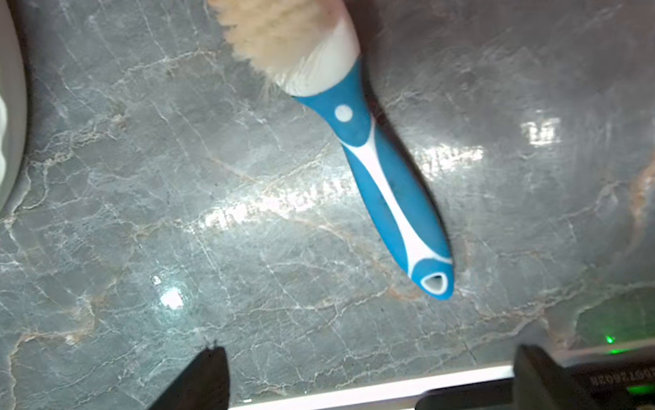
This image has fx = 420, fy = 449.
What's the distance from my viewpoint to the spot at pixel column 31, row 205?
The camera is 21.3 centimeters from the spot at pixel column 31, row 205.
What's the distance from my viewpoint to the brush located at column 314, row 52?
The camera is 12.8 centimeters from the brush located at column 314, row 52.
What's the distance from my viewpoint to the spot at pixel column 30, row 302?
The camera is 24.2 centimeters from the spot at pixel column 30, row 302.
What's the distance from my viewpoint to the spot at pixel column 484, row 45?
The camera is 14.2 centimeters from the spot at pixel column 484, row 45.
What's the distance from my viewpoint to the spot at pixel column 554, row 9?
The camera is 13.1 centimeters from the spot at pixel column 554, row 9.
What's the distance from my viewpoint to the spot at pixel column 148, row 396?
The camera is 25.7 centimeters from the spot at pixel column 148, row 396.
